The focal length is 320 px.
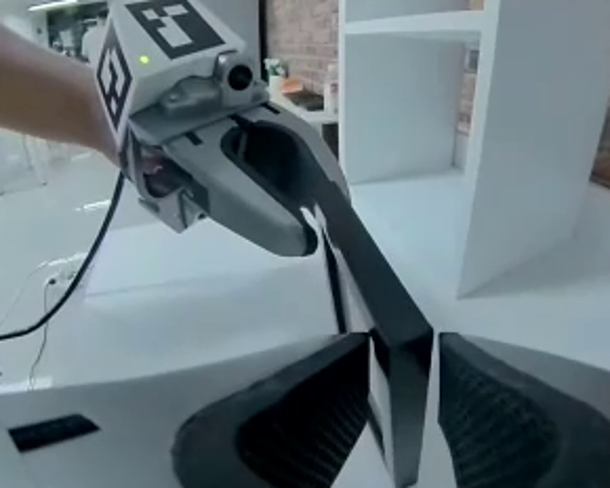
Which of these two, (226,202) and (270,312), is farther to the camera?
(270,312)

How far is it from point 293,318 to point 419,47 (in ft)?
1.368

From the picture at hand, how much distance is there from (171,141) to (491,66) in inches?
8.46

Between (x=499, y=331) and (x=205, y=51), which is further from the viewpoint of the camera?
(x=499, y=331)

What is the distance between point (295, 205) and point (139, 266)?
311mm

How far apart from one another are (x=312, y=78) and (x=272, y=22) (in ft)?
3.068

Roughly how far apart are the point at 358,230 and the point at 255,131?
0.409 ft

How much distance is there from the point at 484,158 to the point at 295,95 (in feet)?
4.615

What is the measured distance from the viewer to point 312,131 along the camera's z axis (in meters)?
0.229

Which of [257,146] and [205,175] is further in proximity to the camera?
[257,146]

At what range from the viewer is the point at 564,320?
23.9 centimetres

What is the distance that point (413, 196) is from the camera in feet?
1.531

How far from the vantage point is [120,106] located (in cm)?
17.9

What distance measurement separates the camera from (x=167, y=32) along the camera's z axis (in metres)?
0.173

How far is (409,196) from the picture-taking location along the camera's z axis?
0.468 meters

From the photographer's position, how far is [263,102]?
0.227 meters

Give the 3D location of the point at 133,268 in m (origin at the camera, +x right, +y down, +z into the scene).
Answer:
(-0.215, 0.035, 0.408)

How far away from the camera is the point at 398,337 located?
0.337 feet

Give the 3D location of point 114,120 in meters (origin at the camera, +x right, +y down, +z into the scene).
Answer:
(-0.127, -0.072, 0.194)

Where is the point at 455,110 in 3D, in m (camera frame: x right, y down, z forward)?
(0.260, -0.235, 0.483)

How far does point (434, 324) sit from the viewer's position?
0.276 meters
